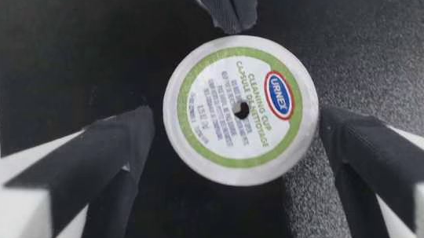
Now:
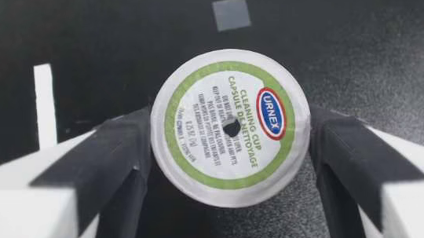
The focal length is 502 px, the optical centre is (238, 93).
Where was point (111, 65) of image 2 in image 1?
[73, 73]
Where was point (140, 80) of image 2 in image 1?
[111, 92]
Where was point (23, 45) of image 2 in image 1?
out of view
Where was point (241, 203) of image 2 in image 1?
moved
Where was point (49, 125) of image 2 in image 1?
out of view
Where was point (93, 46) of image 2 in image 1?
[51, 48]
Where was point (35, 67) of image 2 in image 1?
out of view
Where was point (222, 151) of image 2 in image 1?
moved
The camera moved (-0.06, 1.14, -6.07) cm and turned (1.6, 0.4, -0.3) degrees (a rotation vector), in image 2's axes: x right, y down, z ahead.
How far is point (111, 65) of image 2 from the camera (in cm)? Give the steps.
In image 1: (73, 73)
Lens distortion: small
Corrected for the turn = (73, 73) rotated by (-1.6, -0.4, 0.3) degrees = (69, 86)
Parallax in x = 69 - 111 = -42 px
Pixels from centre = 69 - 238 = -169 px
Depth = (focal length * move right - pixels from centre * move ahead) / parallax = (502 * (-0.06) - (-169) * (-6.07)) / (-42) = (-30.12 - 1025.83) / (-42) = -1055.95 / (-42) = 25.1 cm
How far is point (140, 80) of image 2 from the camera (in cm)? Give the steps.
In image 1: (111, 92)
Lens distortion: small
Corrected for the turn = (111, 92) rotated by (-1.6, -0.4, 0.3) degrees = (107, 105)
Parallax in x = 107 - 140 = -33 px
Pixels from centre = 107 - 238 = -131 px
Depth = (focal length * move right - pixels from centre * move ahead) / parallax = (502 * (-0.06) - (-131) * (-6.07)) / (-33) = (-30.12 - 795.17) / (-33) = -825.29 / (-33) = 25.0 cm
